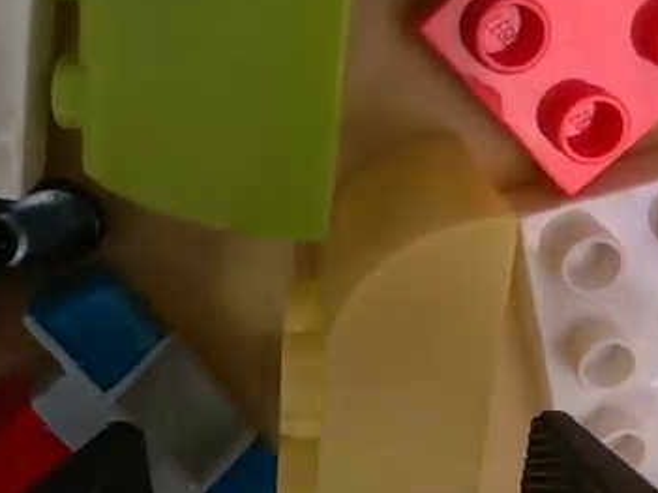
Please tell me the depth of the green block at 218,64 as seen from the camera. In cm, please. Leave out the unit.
7.1
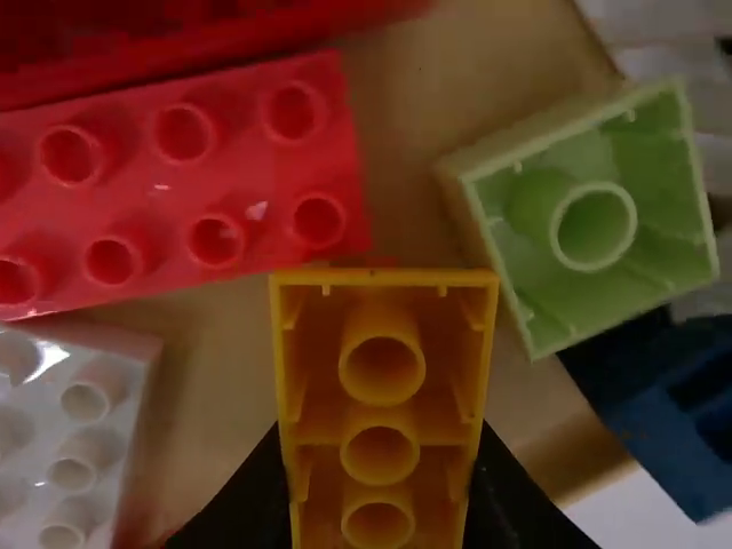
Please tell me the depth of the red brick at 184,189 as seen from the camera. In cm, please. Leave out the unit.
6.9
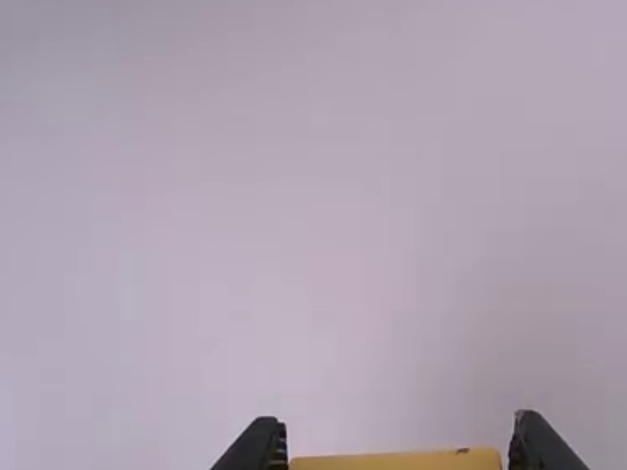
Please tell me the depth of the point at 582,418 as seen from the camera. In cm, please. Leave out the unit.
20.6
